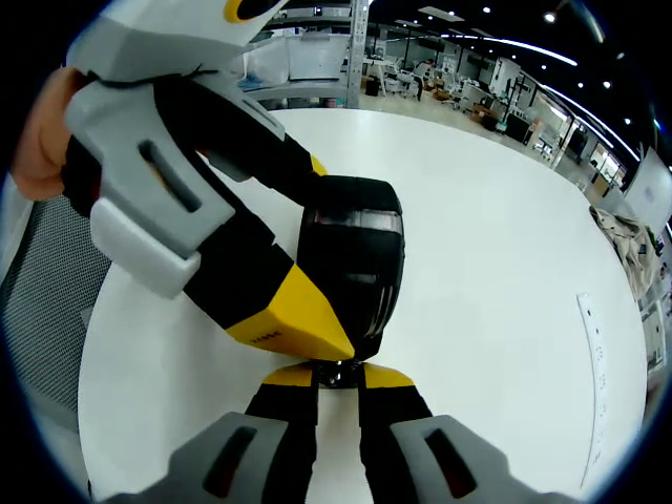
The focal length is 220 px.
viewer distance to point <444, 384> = 12.0 cm
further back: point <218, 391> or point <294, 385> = point <218, 391>
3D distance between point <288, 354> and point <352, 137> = 33.3 cm
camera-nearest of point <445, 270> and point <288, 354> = point <288, 354>
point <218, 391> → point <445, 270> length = 19.5 cm
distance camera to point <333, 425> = 10.5 cm
